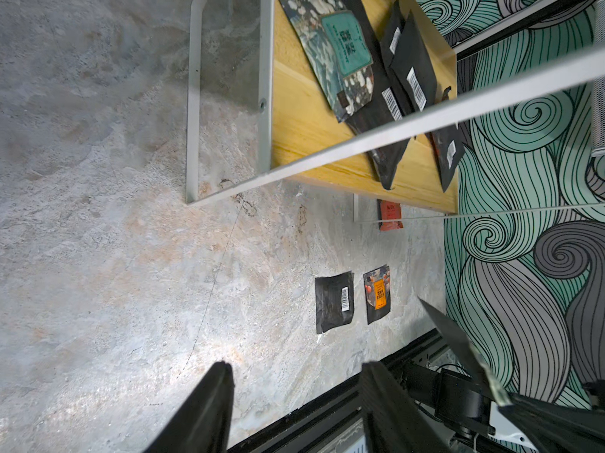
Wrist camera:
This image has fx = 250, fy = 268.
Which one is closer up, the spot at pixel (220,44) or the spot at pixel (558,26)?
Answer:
Should be the spot at pixel (220,44).
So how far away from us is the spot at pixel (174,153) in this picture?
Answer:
259 mm, roughly.
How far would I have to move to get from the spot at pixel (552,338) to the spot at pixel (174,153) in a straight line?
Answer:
It comes to 865 mm.
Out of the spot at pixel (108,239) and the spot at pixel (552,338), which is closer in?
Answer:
Looks like the spot at pixel (108,239).
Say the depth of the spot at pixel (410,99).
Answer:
It's roughly 234 mm from the lens.
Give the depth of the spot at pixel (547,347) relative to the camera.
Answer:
It's 615 mm away.
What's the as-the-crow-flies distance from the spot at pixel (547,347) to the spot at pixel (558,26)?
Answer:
Around 705 mm.
